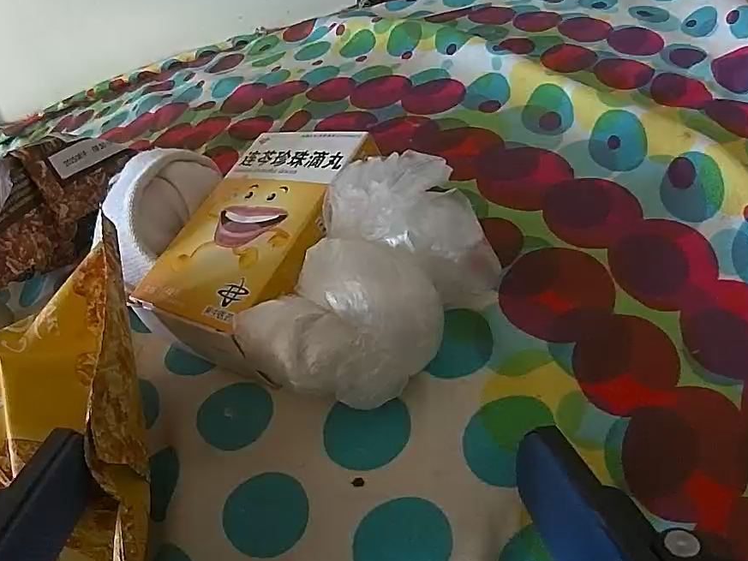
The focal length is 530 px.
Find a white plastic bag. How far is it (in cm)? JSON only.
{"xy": [390, 199], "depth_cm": 13.1}
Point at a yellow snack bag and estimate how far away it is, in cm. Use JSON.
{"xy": [61, 369], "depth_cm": 11.9}
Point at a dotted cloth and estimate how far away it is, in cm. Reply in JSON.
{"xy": [742, 241], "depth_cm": 11.5}
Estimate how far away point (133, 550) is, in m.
0.108
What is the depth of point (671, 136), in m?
0.141
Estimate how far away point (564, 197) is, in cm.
16.0
